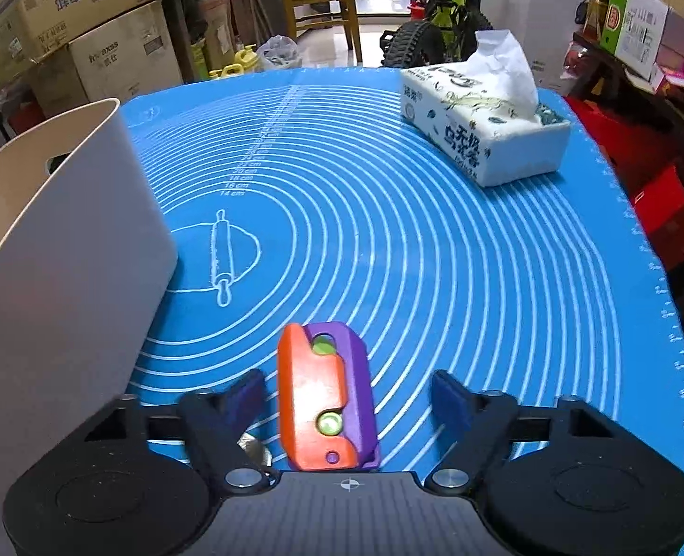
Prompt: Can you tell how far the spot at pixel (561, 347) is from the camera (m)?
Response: 0.163

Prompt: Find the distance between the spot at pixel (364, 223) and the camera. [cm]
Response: 23.0

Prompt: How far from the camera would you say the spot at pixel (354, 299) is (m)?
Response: 0.195

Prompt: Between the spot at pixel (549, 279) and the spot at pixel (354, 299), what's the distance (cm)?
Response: 12.1

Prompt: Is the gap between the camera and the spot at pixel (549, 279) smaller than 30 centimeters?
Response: yes

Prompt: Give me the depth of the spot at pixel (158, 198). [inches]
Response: 10.9

